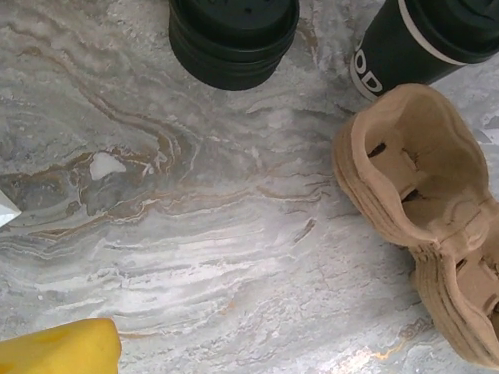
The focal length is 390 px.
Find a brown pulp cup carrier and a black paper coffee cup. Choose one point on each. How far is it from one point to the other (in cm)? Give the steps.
Brown pulp cup carrier: pixel (409, 164), depth ≈ 31.8 cm
Black paper coffee cup: pixel (452, 11), depth ≈ 24.1 cm
Offset across the image ≈ 9.0 cm
Depth offset = 31.8 − 24.1 = 7.7 cm
Total distance = √(offset across the image² + depth offset²) = √(9.0² + 7.7²) = 11.8 cm
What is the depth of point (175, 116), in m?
0.287
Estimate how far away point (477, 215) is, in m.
0.282
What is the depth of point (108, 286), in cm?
24.9
